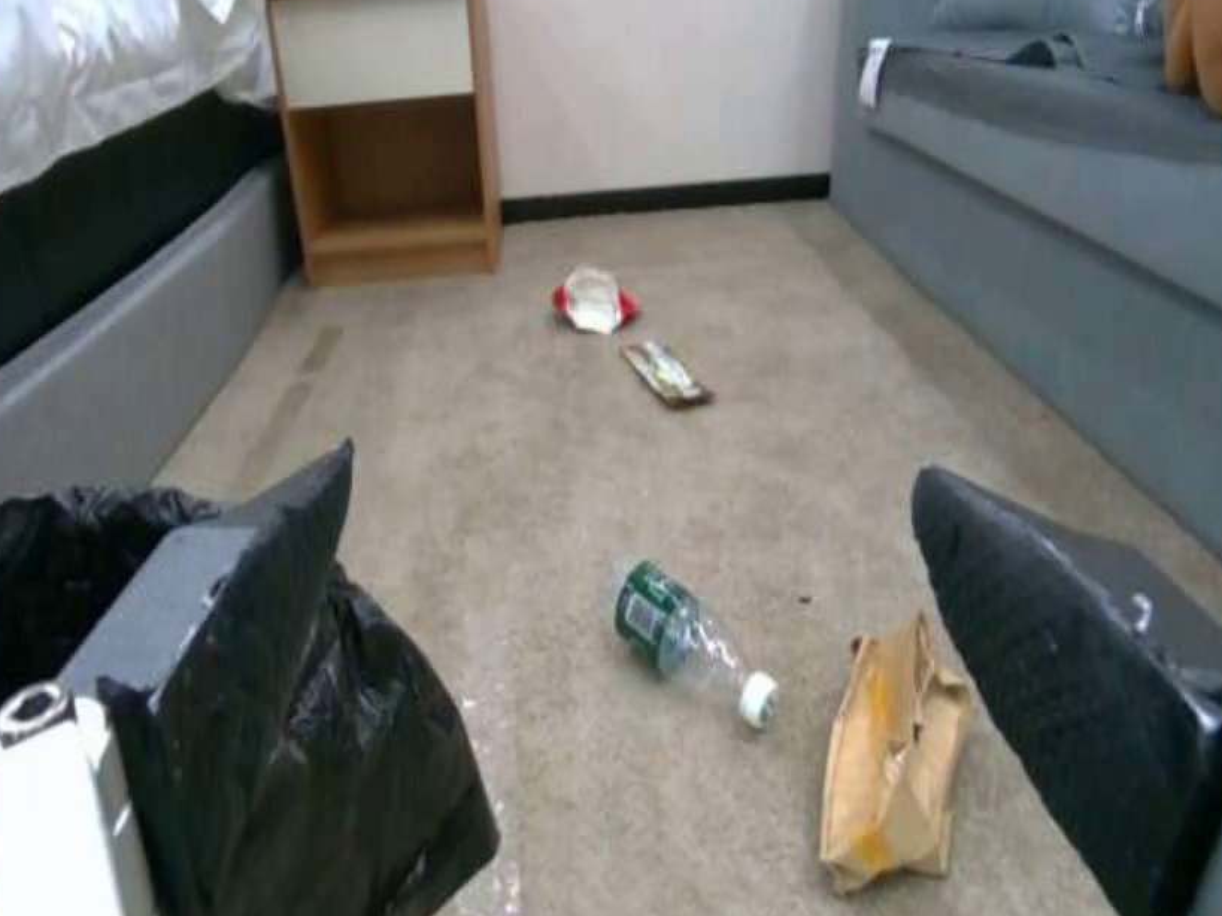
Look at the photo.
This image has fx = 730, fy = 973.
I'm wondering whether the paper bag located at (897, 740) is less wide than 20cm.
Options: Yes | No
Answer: Yes
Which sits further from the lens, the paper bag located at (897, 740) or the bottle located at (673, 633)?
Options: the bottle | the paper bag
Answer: the bottle
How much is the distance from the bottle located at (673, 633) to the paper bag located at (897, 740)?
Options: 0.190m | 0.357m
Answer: 0.190m
